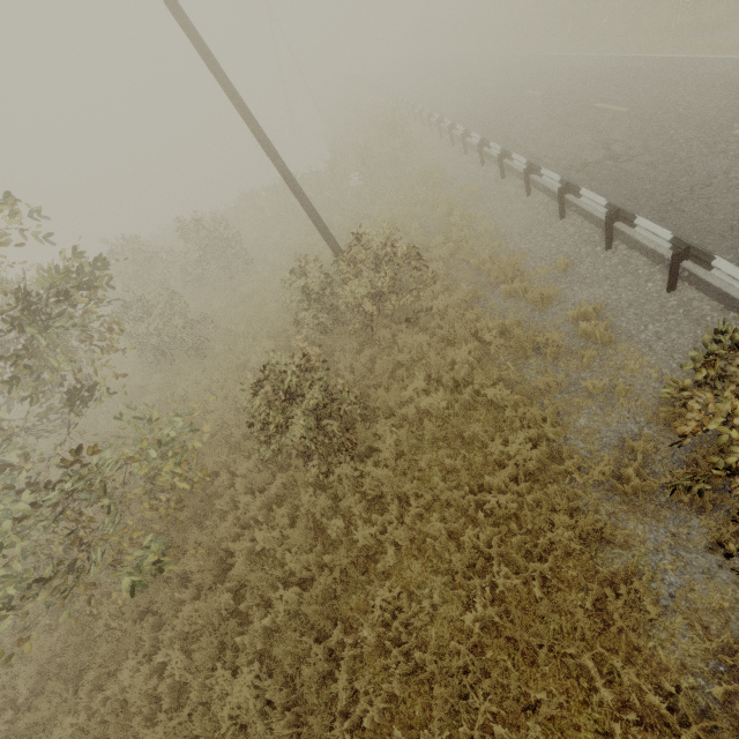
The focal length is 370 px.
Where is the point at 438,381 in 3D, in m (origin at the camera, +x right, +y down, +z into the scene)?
(1.50, 0.27, 8.09)

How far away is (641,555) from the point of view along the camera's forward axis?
15.0 feet

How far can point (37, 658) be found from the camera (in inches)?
281

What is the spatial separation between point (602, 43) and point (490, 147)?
40.2 ft

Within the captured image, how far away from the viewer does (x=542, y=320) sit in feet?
25.6

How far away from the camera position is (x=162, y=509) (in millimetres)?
6383

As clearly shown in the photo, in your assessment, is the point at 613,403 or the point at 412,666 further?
the point at 613,403

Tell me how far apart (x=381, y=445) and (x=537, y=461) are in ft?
8.74

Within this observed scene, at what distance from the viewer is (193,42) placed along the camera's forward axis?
24.4 ft

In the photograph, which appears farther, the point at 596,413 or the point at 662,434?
the point at 596,413

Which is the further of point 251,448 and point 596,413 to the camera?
point 251,448

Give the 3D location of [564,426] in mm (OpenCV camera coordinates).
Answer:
(3207, 942, 6090)

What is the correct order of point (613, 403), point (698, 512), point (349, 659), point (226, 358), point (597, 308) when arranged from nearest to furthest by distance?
point (698, 512)
point (349, 659)
point (613, 403)
point (597, 308)
point (226, 358)

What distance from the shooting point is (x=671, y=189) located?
28.1 ft

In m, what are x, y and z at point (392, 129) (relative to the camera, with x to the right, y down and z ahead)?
(1.12, -11.94, 18.41)

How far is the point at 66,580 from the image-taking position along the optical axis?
17.9ft

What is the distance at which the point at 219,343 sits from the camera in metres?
12.8

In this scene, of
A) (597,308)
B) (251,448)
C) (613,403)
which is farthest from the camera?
(251,448)

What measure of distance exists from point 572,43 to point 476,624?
2917 cm

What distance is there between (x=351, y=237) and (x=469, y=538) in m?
6.59

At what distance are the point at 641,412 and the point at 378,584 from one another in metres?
4.79
